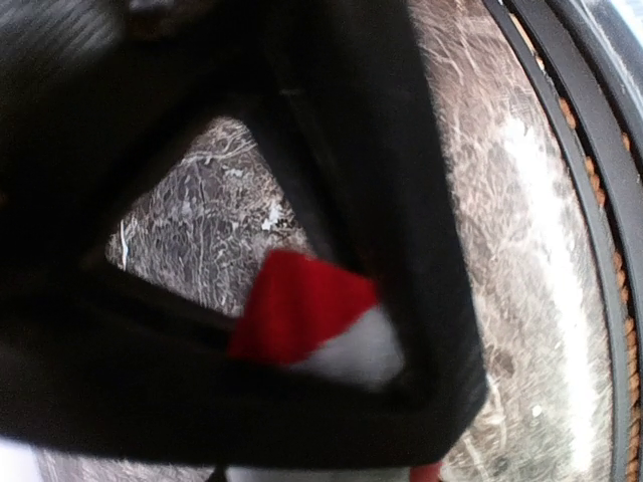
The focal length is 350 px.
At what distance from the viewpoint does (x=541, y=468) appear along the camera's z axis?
122 millimetres

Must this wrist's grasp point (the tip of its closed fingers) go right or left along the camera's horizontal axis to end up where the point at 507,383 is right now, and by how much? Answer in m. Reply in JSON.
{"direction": "right", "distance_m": 0.092}

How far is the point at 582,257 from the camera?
132 mm

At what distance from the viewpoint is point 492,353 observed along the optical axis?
0.479ft

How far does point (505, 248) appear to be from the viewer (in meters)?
0.151

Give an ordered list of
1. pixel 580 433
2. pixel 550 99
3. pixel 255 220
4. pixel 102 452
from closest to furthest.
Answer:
pixel 102 452 < pixel 580 433 < pixel 550 99 < pixel 255 220

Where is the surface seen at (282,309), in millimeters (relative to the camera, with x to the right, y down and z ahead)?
(-4, 8, 40)

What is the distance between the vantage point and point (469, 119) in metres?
0.166

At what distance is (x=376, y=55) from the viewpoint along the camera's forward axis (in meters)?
0.024

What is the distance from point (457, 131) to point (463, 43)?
0.204 ft

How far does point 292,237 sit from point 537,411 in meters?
0.165

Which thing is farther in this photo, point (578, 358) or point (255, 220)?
point (255, 220)

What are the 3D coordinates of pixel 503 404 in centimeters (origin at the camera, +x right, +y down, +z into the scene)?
(9.3, 7.9, 13.9)

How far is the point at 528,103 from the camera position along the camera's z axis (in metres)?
0.152

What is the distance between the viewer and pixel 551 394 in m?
0.129

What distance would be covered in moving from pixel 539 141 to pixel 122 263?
1.062 feet

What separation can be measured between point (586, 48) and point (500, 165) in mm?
102

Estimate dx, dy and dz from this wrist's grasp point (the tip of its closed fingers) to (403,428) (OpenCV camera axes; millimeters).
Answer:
(9, -29, -53)

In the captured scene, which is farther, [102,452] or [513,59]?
[513,59]

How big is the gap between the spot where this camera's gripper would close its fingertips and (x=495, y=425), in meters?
0.108

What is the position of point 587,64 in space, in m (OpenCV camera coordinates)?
(0.159, -0.103, 0.137)

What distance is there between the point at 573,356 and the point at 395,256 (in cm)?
16.0

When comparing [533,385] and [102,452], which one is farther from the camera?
[533,385]

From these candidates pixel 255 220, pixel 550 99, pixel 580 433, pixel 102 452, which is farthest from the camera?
pixel 255 220

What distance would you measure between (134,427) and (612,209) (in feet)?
0.650

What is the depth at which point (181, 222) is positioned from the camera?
24.7 cm

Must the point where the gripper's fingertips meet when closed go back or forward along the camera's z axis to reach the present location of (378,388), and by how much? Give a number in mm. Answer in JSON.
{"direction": "back", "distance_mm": 52}
